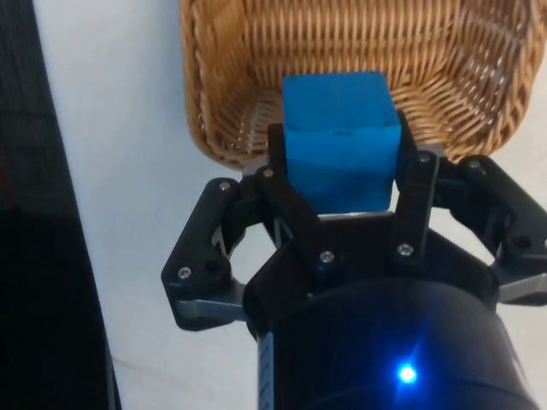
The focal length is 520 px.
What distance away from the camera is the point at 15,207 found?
4.799 ft

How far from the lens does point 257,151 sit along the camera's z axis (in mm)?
319

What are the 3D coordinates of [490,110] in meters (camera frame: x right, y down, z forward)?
(0.125, -0.060, 0.305)

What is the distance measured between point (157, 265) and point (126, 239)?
0.125 feet

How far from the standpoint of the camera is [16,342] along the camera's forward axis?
123.8 centimetres

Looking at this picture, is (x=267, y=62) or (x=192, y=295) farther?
(x=267, y=62)

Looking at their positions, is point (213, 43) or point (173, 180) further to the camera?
point (173, 180)

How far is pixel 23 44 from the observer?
116.6 cm

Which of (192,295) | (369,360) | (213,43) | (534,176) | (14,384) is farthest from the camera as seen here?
(14,384)

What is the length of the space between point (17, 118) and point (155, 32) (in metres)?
1.10

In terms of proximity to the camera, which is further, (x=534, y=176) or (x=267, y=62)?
(x=534, y=176)

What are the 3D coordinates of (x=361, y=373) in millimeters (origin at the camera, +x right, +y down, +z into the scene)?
(17, 31, 102)

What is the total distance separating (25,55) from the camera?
117.9cm

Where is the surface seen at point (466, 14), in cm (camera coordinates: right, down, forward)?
(11.1, -11.6, 30.5)

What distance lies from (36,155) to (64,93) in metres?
1.08

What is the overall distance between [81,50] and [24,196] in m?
1.22

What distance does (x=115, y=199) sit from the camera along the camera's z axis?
1.405 feet

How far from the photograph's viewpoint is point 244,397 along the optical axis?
60.2 centimetres

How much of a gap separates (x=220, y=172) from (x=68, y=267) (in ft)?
3.65

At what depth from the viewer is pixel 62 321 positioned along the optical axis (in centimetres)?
127.7

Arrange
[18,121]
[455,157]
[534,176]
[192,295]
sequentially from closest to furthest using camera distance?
[192,295] → [455,157] → [534,176] → [18,121]

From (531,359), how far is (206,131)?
0.42 metres

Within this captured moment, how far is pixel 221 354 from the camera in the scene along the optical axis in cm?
55.3
